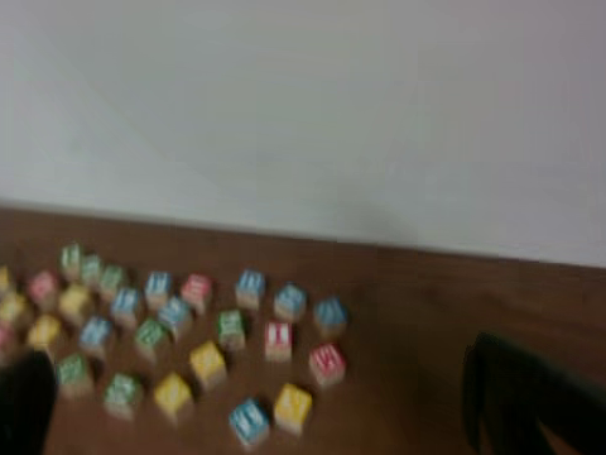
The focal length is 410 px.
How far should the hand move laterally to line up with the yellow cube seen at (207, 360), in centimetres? left 5.2
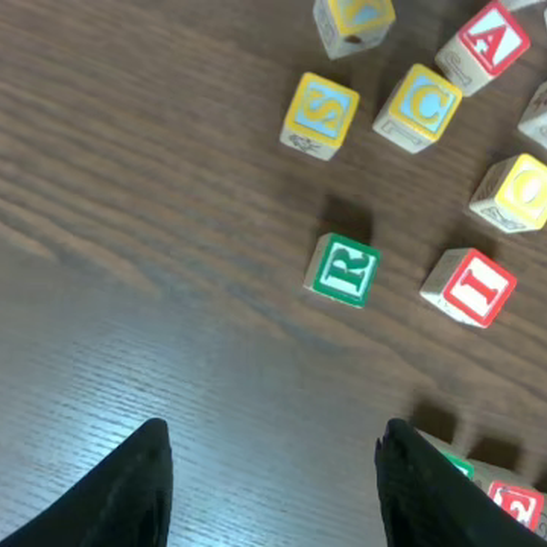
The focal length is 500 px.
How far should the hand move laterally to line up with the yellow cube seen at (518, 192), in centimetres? right 12.6
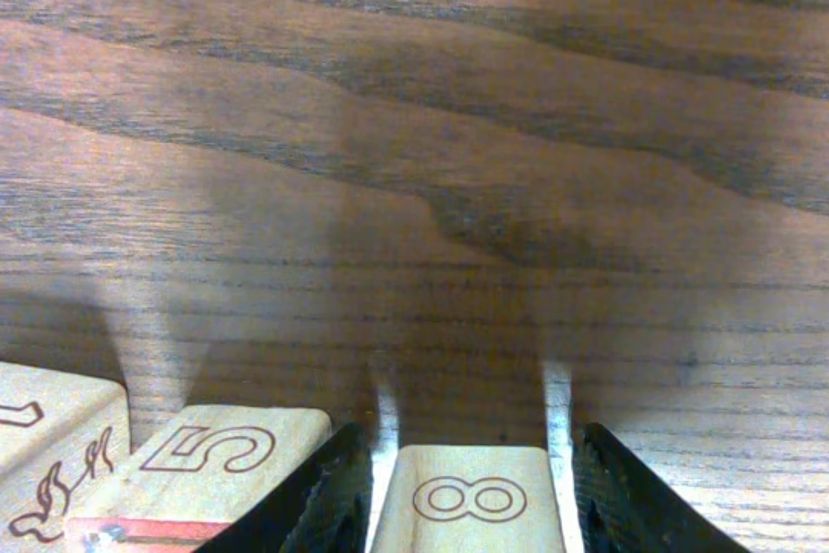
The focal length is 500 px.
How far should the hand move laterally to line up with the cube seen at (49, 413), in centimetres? left 7.1
